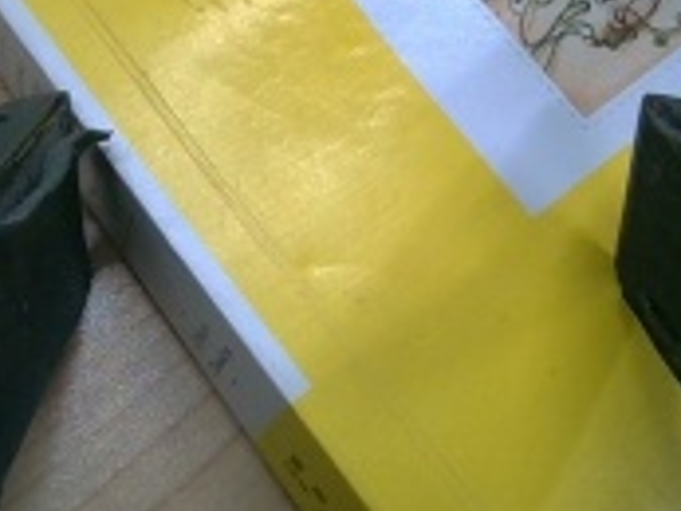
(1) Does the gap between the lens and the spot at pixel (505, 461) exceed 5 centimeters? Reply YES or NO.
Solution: YES
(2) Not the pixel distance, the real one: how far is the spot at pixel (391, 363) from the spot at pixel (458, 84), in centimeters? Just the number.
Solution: 4.0
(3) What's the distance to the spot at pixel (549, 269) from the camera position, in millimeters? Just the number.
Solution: 104
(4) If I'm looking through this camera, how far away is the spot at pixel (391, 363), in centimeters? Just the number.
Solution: 9.5
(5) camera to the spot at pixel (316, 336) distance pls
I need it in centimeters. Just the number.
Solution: 9.3
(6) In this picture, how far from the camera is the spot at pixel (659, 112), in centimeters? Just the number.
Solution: 9.1
